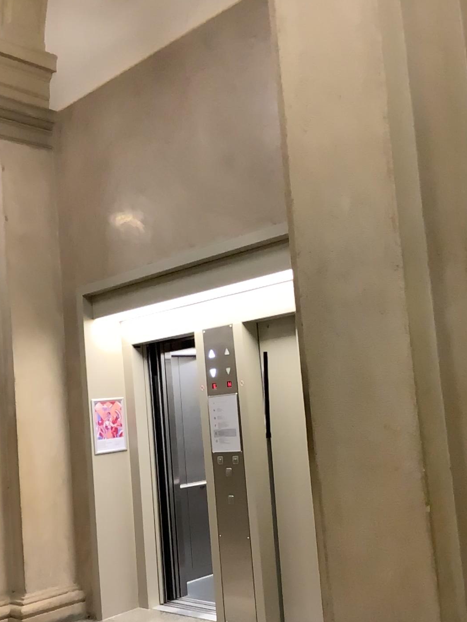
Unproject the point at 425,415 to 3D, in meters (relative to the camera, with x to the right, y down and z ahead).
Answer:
(0.76, 0.42, 2.76)

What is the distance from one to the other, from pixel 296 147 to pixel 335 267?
1.92ft

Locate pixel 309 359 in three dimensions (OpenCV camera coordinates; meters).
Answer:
(0.33, 0.21, 3.10)

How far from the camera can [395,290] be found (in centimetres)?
284

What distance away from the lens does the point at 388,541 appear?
9.16 ft

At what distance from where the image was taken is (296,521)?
4719 millimetres

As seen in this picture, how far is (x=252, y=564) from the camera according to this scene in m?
4.80

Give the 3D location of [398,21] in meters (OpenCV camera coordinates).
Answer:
(0.69, -1.21, 3.00)

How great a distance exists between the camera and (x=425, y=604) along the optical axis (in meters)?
2.64

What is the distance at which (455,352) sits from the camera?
2805mm

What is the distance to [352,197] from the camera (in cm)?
299

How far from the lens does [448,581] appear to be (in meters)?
2.71

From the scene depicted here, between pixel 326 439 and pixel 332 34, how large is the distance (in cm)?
174

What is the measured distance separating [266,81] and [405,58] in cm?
165

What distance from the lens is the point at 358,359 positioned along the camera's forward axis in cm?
292
